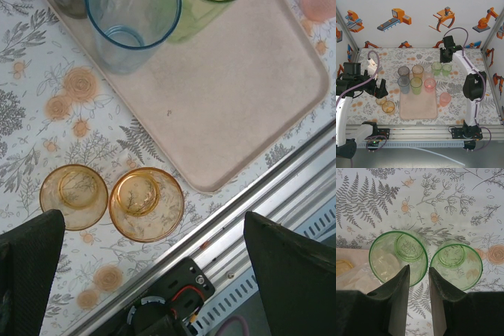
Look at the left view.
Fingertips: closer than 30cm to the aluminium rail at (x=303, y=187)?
No
